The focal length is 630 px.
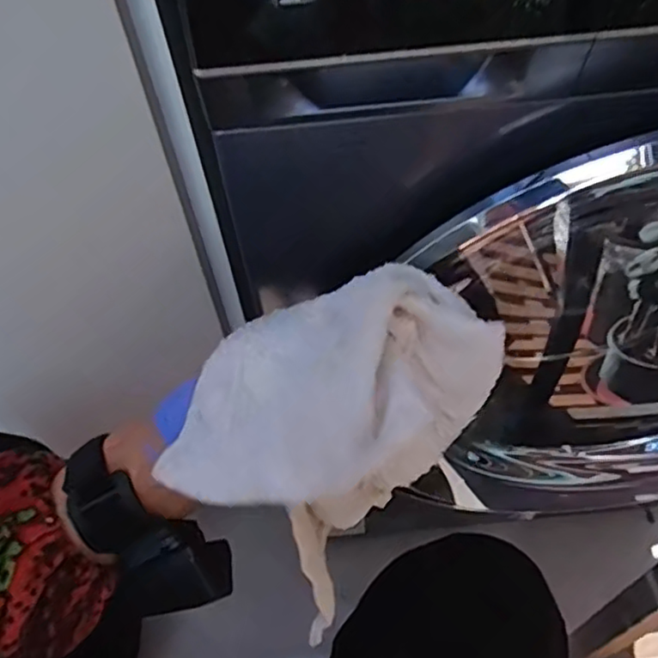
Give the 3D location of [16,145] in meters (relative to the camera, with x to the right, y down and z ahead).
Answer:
(-0.315, -0.185, 0.638)

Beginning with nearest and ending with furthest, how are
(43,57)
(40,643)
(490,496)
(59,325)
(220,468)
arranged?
(220,468) < (40,643) < (43,57) < (490,496) < (59,325)

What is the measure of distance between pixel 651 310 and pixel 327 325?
468 millimetres

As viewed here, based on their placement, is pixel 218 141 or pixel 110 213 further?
pixel 110 213

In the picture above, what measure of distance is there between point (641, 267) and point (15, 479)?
0.570 metres

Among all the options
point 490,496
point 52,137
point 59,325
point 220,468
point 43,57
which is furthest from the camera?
point 59,325

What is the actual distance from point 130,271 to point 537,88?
2.230 feet

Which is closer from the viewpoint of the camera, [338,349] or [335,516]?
[338,349]

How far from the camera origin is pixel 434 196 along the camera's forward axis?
40.9 cm

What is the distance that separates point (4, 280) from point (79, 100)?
0.867ft

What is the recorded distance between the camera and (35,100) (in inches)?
23.84

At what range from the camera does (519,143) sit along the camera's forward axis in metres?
0.382

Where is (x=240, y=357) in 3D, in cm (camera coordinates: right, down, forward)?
(-4.3, 1.4, 30.5)

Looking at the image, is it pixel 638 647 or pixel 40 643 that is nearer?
pixel 40 643

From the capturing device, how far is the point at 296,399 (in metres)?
0.272

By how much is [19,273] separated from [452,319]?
66.0 cm

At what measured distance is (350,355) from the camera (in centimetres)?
28.0

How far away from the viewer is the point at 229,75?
0.311 metres

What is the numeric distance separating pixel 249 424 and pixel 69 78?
0.498m

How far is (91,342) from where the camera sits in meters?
0.941

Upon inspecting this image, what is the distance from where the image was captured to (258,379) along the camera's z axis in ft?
0.938

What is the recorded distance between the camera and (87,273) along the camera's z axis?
0.855 m

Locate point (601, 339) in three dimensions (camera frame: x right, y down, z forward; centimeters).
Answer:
(30.1, 1.2, 69.4)
